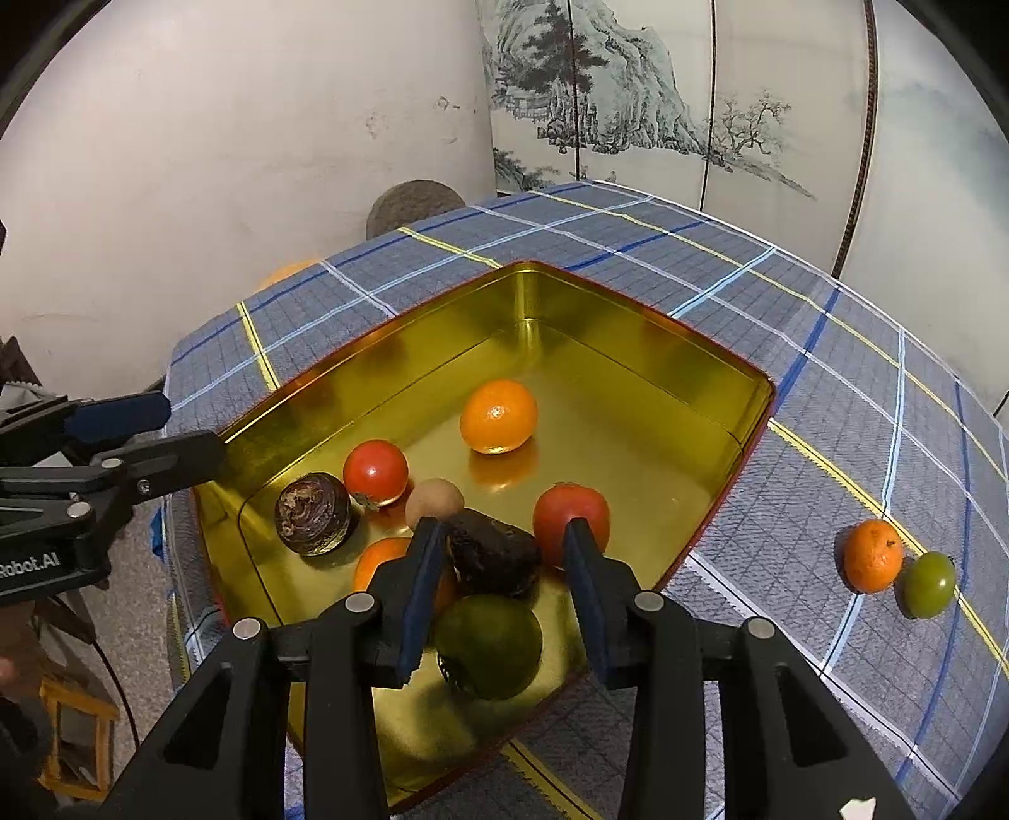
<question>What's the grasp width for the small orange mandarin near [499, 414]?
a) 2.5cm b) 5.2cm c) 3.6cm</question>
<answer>c</answer>
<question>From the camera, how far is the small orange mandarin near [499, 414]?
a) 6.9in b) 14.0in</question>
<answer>a</answer>
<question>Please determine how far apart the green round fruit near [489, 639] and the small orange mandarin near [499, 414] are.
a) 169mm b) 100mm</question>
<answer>b</answer>
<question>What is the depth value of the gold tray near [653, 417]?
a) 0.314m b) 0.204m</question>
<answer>b</answer>
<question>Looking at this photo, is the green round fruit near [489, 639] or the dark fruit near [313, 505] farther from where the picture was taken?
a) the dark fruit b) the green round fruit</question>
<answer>a</answer>
